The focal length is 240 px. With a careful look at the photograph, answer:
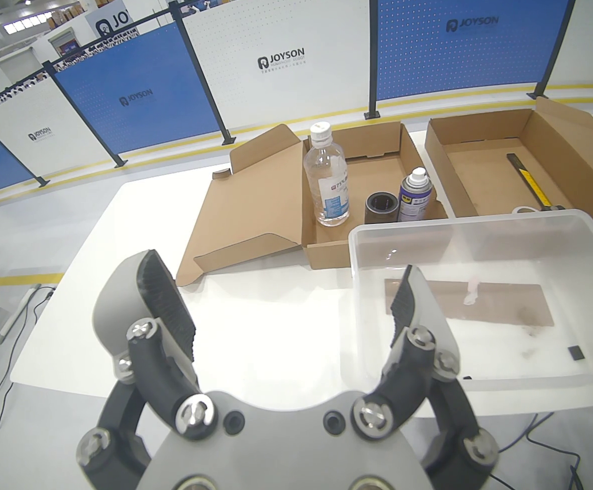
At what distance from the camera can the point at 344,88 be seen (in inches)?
87.52

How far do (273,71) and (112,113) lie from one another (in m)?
1.845

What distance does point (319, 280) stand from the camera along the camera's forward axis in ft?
1.321

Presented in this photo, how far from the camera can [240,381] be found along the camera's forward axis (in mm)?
328

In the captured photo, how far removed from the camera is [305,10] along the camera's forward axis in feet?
5.899

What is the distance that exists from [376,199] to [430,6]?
91.30 inches

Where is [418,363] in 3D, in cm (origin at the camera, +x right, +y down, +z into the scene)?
(3.9, 3.8, 7.6)

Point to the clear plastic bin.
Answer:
(469, 222)

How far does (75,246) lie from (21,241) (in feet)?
3.244

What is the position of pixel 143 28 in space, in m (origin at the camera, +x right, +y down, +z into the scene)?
(-1.310, -1.868, 1.917)

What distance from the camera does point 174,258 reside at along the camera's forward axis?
49.5cm

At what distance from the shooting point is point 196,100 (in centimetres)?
233.9

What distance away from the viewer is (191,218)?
0.567 m

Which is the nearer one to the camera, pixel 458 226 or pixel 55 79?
pixel 458 226

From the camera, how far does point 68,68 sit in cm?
208.4

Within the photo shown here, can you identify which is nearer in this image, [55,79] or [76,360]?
[76,360]

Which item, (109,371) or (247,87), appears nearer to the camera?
(109,371)

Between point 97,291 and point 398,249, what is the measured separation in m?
0.604
